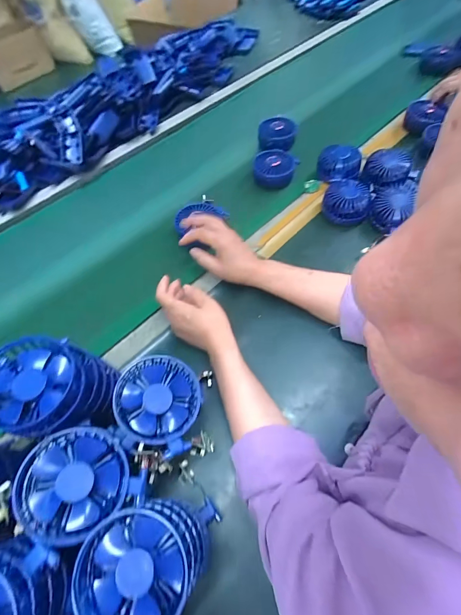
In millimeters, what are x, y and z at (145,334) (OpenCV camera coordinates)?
(-136, 44, 508)

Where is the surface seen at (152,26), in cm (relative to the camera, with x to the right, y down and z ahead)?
(-28.0, -100.4, 119.0)

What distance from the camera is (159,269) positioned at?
1.953 feet

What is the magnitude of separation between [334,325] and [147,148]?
0.611m

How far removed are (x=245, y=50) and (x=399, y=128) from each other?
547mm

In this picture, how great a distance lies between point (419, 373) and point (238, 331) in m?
0.296

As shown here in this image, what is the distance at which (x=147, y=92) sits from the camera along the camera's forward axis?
0.824m

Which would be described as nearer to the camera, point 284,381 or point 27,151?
point 284,381

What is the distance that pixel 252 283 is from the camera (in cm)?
51.5

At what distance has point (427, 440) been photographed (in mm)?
221

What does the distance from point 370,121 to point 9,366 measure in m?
1.008

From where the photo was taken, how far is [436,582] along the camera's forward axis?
140 mm

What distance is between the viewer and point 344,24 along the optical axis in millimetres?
1088

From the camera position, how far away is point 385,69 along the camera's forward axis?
92.2 cm

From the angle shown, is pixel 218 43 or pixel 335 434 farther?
pixel 218 43

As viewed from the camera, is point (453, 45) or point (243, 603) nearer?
point (243, 603)

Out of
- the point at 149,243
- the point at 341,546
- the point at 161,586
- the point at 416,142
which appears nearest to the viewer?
the point at 341,546

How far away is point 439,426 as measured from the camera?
223 millimetres

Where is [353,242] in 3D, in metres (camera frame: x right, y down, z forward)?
(0.227, -0.119, 0.593)

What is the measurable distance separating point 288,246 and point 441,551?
0.503 metres

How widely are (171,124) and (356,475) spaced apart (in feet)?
2.839

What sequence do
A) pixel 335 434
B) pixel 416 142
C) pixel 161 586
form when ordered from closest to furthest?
pixel 161 586, pixel 335 434, pixel 416 142

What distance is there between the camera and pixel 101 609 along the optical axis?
0.797ft
